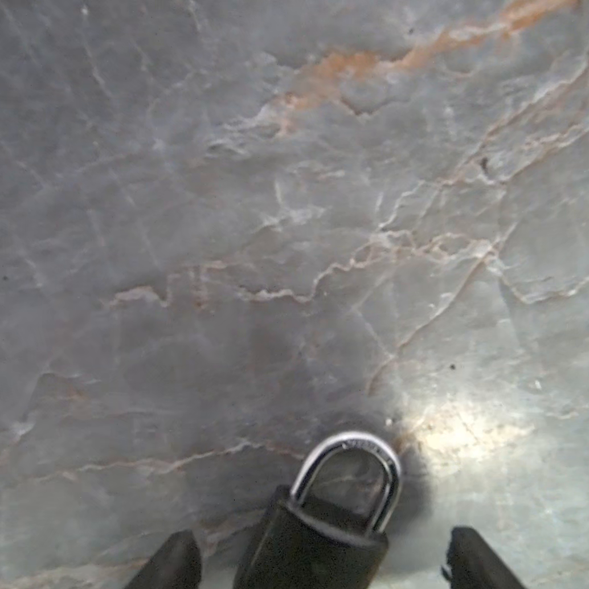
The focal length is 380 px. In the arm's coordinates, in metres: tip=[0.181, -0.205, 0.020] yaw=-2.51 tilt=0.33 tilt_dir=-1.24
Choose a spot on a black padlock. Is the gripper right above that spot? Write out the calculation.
Black padlock: pixel (310, 568)
Where the gripper would land: (313, 558)
Error right in the picture ≈ -0.001 m
Error up in the picture ≈ -0.002 m
Picture right, in the arm's axes = (cos(yaw), sin(yaw)) = (cos(-2.51), sin(-2.51)) = (-0.807, -0.590)
Picture up, in the arm's axes = (-sin(yaw), cos(yaw)) = (0.590, -0.807)
Move = error right × picture right + error up × picture up = -0.001 × (-0.807, -0.590) + (-0.002) × (0.590, -0.807) = (0.000, 0.002) m
New position = tip + move = (0.181, -0.205) + (0.000, 0.002) = (0.181, -0.203) m
Distance to move = √(0.000² + 0.002²) = 0.002 m
Lined up (within 0.02 m)? 0.002 < 0.02, so yes
